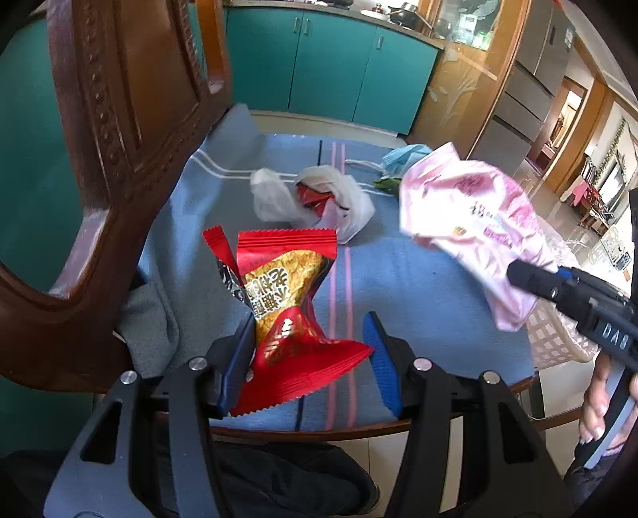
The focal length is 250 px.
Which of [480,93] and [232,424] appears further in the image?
[480,93]

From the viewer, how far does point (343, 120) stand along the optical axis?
1416mm

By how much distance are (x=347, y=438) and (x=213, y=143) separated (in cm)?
34.8

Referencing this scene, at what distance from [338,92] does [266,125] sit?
1.593ft

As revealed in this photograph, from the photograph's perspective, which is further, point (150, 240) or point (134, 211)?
point (150, 240)

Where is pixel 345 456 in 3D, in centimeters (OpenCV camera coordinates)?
(6.9, 37.2, 34.0)

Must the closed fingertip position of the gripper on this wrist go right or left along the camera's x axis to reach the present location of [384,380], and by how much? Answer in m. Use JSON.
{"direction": "right", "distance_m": 0.029}

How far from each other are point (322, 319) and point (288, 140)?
285 mm

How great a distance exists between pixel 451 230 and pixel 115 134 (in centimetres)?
20.5

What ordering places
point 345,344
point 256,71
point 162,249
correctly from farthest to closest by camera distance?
point 256,71, point 162,249, point 345,344

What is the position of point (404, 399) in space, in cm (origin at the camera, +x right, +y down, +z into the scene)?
(3.0, 4.4, 6.2)

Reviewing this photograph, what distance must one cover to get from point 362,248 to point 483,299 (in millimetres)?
151

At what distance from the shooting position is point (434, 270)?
0.234 meters

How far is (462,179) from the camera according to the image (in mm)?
119

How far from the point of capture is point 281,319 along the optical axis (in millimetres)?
94

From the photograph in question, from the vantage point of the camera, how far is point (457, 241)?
0.120 m

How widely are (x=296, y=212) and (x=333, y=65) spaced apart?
140.6cm

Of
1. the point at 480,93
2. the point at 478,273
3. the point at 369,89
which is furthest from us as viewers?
the point at 369,89

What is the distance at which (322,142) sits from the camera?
0.345 metres

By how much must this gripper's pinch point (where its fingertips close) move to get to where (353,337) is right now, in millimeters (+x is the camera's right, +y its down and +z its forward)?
(35, 28, 52)

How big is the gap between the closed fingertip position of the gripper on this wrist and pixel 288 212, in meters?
0.099

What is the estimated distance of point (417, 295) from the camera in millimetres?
212

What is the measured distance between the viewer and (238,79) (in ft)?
3.720

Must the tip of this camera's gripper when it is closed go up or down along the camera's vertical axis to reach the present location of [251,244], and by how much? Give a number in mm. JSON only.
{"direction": "up", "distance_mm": 40}

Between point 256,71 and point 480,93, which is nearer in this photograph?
point 480,93

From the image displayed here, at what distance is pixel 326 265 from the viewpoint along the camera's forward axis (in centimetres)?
11.8

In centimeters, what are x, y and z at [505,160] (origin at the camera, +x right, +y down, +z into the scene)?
(154.0, -75.1, 134.2)
